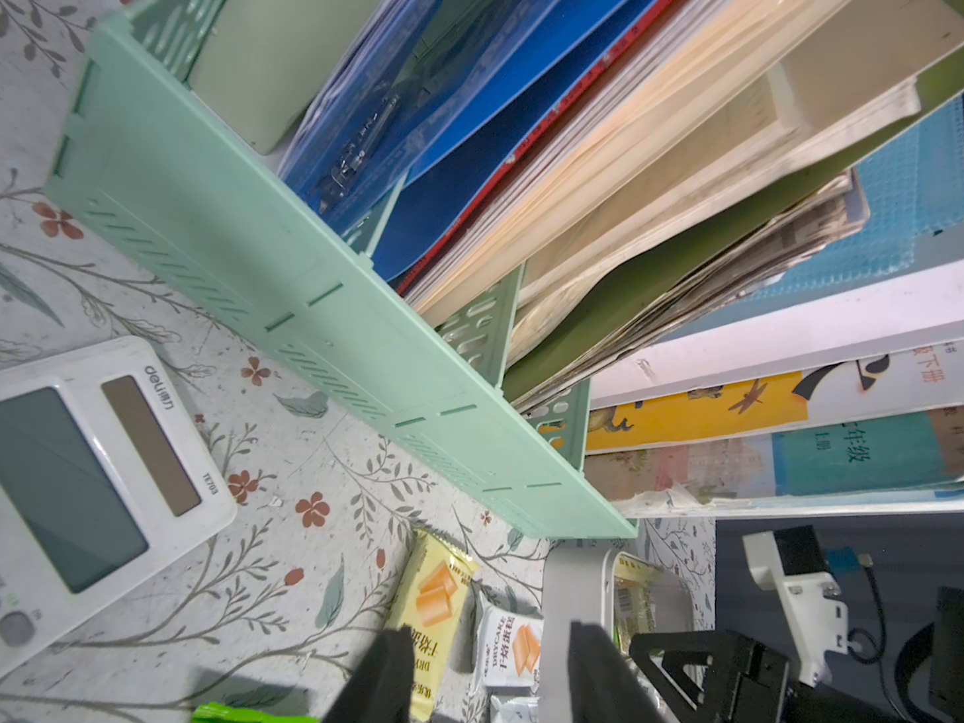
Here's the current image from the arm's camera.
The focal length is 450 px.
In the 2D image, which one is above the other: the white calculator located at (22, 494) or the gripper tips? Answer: the white calculator located at (22, 494)
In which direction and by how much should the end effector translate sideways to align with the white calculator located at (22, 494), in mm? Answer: 141 mm left
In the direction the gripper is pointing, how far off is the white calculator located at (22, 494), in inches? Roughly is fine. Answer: 2 in
